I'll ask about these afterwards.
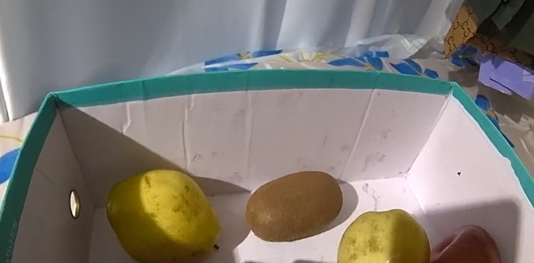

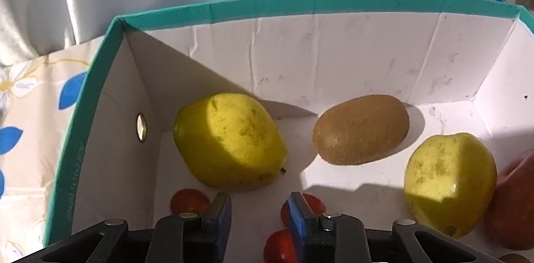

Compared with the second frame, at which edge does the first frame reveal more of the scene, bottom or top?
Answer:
top
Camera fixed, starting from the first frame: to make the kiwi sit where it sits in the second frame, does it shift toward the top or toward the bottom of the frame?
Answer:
toward the top
